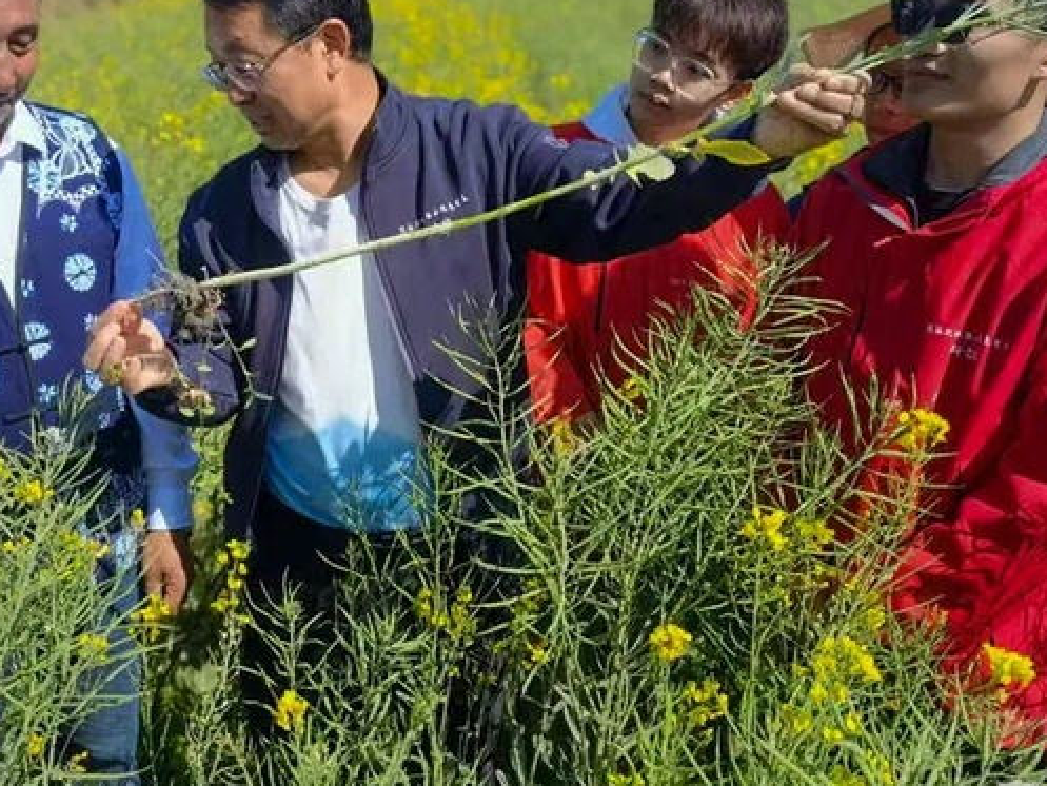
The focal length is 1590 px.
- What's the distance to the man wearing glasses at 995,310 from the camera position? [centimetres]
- Approximately 164.5 centimetres.
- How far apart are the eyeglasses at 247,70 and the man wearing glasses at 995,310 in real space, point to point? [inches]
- ~32.7 inches
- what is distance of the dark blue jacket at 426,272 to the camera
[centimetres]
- Depth: 180.8 centimetres.
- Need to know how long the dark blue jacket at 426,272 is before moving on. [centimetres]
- close to 75.1 centimetres
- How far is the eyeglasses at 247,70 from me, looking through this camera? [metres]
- About 1.756 metres.
